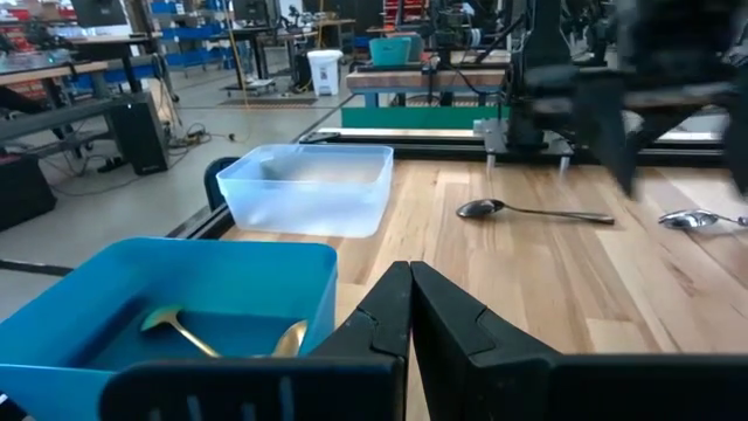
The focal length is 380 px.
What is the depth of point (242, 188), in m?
0.413
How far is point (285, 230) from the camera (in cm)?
43.5
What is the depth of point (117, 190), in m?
2.799
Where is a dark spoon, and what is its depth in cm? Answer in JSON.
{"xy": [479, 208], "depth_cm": 45.0}
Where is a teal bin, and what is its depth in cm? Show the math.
Pixel: (390, 48)
Endpoints: (371, 51), (408, 51)
Size in pixels = 408 - 371 = 37 px
Real size ≈ 16.8 cm
Distance = focal length × real size / size in pixels = 380 × 16.8 / 37 = 172.5 cm
